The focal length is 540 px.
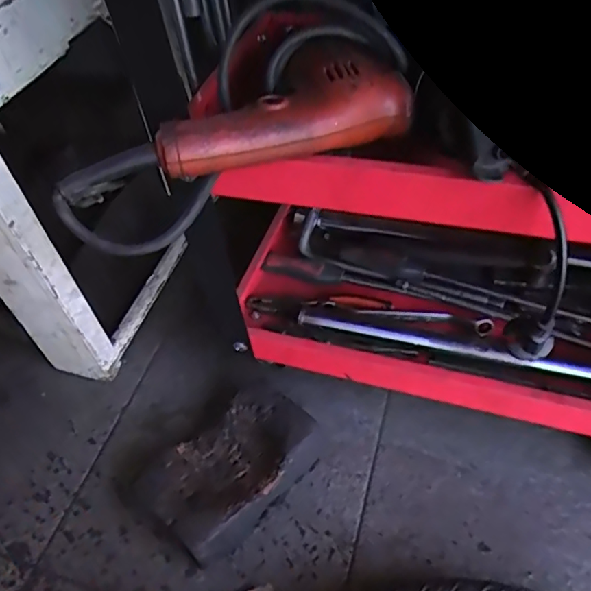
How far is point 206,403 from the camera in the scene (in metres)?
0.62

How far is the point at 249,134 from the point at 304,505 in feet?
1.25

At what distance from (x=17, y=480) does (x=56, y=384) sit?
0.418ft

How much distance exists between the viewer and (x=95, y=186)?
1.161 ft

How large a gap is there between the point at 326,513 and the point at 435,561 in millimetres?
110

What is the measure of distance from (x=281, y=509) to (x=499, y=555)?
0.21 metres

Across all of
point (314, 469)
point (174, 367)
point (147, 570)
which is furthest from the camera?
point (174, 367)

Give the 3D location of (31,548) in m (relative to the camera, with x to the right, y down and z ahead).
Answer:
(-0.266, 0.256, 0.546)

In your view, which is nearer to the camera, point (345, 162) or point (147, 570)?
point (345, 162)

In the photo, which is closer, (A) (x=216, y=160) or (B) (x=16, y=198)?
(A) (x=216, y=160)

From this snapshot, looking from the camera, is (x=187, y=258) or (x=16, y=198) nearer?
(x=16, y=198)

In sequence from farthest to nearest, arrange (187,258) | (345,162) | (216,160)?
(187,258)
(345,162)
(216,160)

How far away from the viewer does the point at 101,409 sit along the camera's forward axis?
2.100 feet

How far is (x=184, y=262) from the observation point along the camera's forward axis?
0.77 metres

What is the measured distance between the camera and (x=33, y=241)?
0.51 m

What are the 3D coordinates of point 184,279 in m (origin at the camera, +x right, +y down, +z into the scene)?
(-0.155, -0.023, 0.758)

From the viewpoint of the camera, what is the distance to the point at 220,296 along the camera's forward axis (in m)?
0.72

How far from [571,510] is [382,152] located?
15.50 inches

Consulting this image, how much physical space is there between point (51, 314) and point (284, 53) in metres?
0.37

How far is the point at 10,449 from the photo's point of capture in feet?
2.06

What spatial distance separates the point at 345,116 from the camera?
0.37 meters

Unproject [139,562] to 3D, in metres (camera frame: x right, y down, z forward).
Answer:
(-0.151, 0.259, 0.524)

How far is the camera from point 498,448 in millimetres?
573
